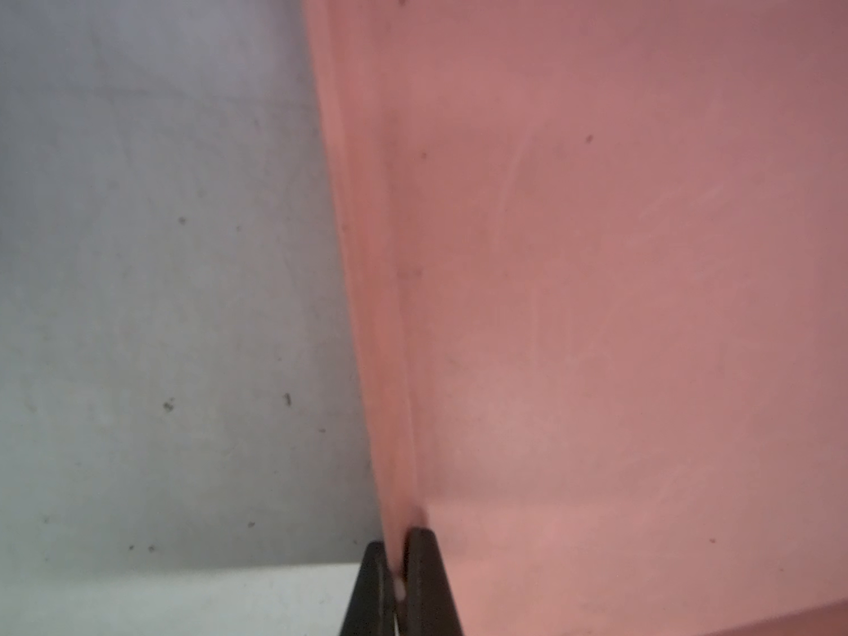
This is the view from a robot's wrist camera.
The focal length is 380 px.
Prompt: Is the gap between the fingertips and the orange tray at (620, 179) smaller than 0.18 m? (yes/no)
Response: Yes

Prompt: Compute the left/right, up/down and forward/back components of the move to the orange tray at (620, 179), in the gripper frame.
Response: Right: 0.046 m, up: 0.081 m, forward: 0.013 m

